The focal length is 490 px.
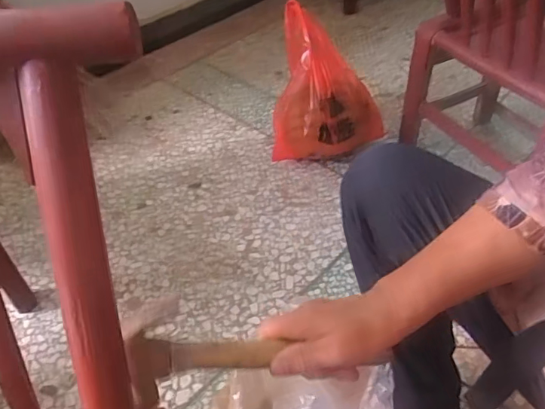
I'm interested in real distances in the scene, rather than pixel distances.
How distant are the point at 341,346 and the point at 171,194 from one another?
774 millimetres

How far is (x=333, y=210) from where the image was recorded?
41.32 inches

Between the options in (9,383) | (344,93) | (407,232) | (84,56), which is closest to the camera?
(84,56)

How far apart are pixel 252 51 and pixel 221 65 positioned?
120 mm

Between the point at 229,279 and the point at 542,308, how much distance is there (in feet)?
1.95

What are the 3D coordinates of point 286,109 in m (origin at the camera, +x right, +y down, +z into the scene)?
(0.030, -0.208, 1.059)

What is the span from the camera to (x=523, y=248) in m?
0.41

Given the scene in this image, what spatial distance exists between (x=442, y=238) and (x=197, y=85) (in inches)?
43.23

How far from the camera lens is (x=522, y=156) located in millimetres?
1164

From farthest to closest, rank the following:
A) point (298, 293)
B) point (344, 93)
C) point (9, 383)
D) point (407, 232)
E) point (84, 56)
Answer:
point (344, 93) → point (298, 293) → point (407, 232) → point (9, 383) → point (84, 56)

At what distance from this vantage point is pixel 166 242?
1.01 meters

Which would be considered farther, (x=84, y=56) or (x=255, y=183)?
(x=255, y=183)

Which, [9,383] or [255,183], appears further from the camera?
[255,183]

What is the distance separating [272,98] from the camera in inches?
53.26

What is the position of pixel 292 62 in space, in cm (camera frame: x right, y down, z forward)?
(4.5, -31.6, 106.8)

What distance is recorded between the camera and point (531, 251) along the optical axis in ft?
1.33

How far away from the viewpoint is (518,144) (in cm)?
117.6

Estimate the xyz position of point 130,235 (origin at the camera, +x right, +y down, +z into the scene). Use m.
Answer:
(-0.299, 0.065, 1.021)

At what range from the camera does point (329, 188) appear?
109.4cm

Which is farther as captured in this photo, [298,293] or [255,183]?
[255,183]

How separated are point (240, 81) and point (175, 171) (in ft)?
1.33

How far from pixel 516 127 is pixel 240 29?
91.5 centimetres

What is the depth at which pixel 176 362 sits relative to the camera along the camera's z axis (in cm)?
40.4
